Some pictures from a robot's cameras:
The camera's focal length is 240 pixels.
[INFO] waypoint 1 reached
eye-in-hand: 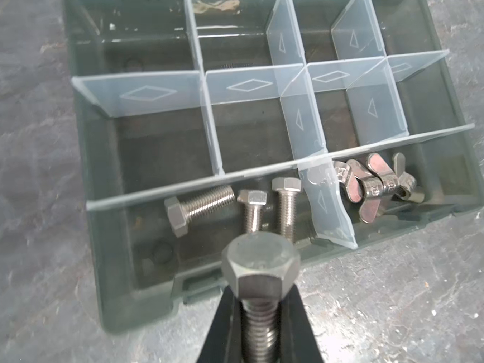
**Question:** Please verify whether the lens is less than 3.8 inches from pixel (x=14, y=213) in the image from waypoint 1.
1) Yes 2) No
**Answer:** 2

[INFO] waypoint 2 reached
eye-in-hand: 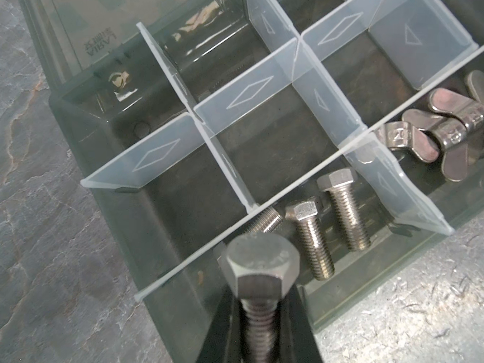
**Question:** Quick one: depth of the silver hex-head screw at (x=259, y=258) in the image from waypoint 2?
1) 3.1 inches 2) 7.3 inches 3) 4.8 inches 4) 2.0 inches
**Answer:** 1

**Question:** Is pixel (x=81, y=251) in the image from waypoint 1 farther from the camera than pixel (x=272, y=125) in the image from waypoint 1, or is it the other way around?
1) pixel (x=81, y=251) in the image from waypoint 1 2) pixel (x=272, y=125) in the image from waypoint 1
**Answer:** 2

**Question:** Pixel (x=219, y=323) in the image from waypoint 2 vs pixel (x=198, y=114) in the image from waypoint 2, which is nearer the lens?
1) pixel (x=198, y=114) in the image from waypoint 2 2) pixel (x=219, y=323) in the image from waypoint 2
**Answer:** 2

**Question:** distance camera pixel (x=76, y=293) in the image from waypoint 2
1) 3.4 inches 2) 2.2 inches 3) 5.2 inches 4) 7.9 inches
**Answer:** 4

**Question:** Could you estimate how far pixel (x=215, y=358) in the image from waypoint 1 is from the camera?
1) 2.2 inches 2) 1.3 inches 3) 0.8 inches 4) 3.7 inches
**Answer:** 1

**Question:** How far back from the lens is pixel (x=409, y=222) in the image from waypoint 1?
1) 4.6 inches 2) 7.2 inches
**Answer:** 2

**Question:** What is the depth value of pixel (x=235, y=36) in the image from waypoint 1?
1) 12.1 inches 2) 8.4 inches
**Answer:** 2

